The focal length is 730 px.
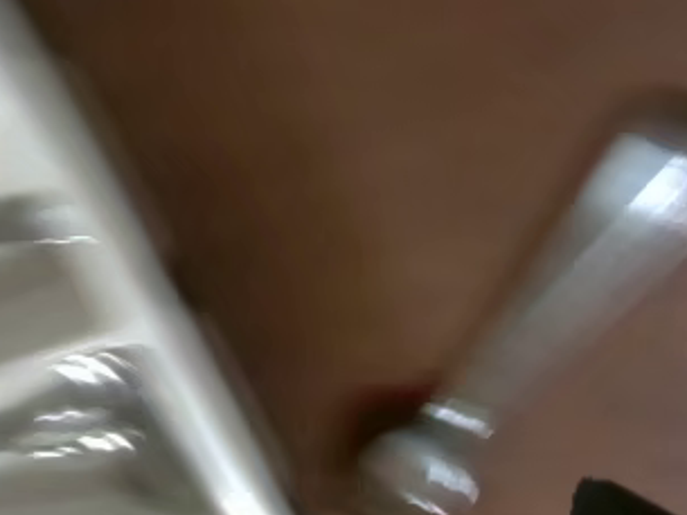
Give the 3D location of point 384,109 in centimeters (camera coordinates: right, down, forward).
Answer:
(1.1, -4.5, 22.5)

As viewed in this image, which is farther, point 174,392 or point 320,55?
point 174,392

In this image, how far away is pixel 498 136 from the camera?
0.720ft

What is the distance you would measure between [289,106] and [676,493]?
0.171 metres

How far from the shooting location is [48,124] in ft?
0.860

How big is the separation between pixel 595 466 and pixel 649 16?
140 millimetres

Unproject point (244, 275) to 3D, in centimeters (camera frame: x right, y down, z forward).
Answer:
(-3.7, 0.7, 26.4)

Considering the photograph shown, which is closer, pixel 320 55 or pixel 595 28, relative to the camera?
pixel 595 28

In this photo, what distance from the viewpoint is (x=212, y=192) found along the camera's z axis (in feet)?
0.834

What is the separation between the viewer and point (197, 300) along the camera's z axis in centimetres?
27.6

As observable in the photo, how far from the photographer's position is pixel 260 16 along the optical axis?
22.3 cm

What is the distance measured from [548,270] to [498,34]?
0.234ft

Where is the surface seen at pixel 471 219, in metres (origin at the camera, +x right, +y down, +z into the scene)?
(0.037, -0.012, 0.232)

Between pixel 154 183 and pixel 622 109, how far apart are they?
0.151m

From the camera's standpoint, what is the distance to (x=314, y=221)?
9.76 inches

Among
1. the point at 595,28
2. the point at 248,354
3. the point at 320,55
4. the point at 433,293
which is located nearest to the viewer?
the point at 595,28

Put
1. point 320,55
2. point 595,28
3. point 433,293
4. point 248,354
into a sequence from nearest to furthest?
point 595,28, point 320,55, point 433,293, point 248,354

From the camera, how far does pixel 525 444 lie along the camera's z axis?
0.850ft

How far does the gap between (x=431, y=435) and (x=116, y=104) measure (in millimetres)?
163

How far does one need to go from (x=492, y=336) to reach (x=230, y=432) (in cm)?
11.6

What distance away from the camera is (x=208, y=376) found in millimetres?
289

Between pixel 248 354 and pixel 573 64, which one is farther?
pixel 248 354

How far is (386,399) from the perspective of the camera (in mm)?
269
